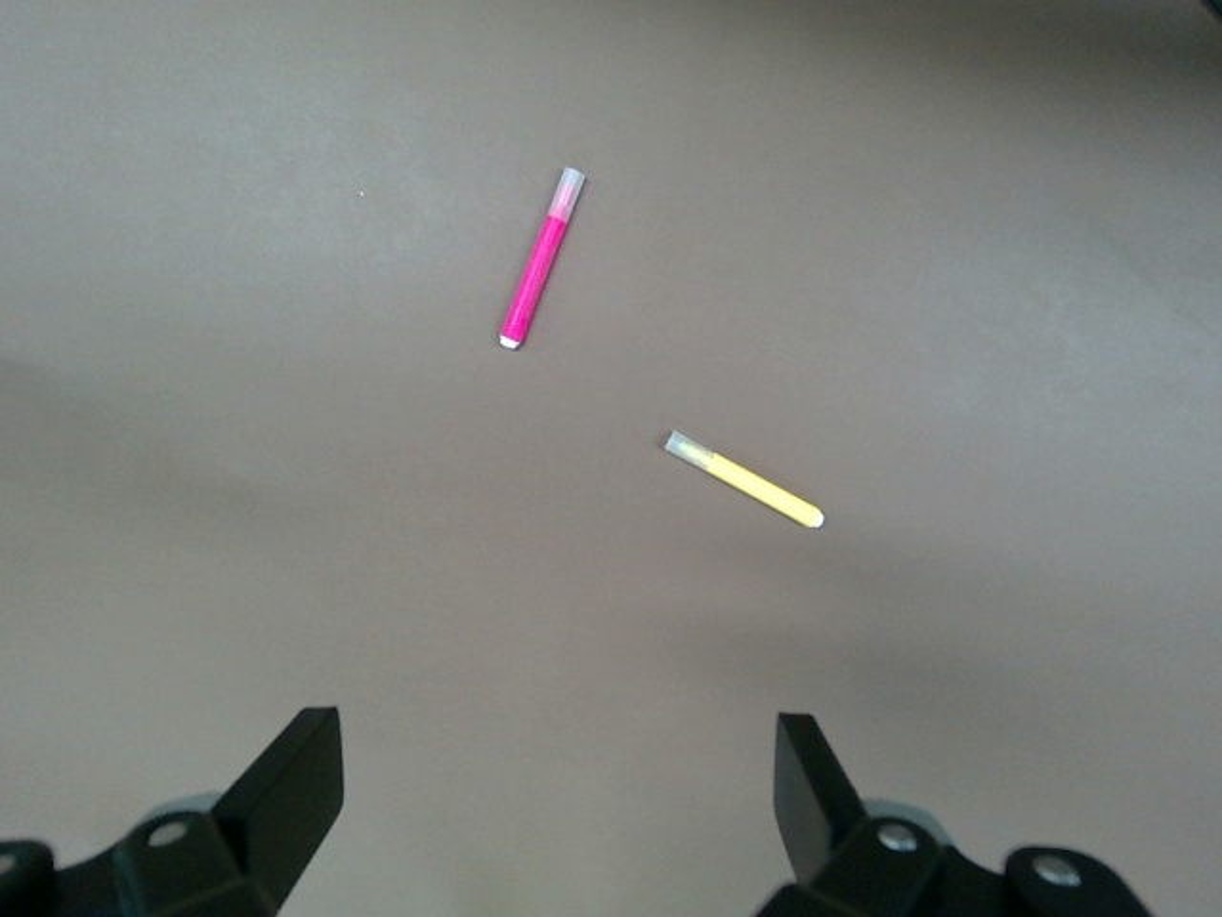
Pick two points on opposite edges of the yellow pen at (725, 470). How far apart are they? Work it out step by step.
True size ≈ 13.5 cm
Edge pixels: (668, 439), (822, 523)
Apparent size = √((822 − 668)² + (523 − 439)²) = 175 px
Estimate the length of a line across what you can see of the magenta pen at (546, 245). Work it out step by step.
True size ≈ 13.4 cm
Edge pixels: (508, 346), (575, 171)
Apparent size = √((575 − 508)² + (346 − 171)²) = 187 px
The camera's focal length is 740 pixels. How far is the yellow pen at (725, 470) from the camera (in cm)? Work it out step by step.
Distance = focal length × true size ÷ apparent size = 740 × 13.5 ÷ 175 = 57.1 cm
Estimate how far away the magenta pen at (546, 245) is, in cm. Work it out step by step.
Distance = focal length × true size ÷ apparent size = 740 × 13.4 ÷ 187 = 53.0 cm
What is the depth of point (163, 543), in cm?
57.9
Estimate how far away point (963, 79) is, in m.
0.518
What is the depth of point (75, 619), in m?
0.591
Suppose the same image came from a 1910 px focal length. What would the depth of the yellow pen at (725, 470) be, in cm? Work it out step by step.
Distance = focal length × true size ÷ apparent size = 1910 × 13.5 ÷ 175 = 147.3 cm
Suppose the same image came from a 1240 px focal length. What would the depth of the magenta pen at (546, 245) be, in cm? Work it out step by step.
Distance = focal length × true size ÷ apparent size = 1240 × 13.4 ÷ 187 = 88.9 cm
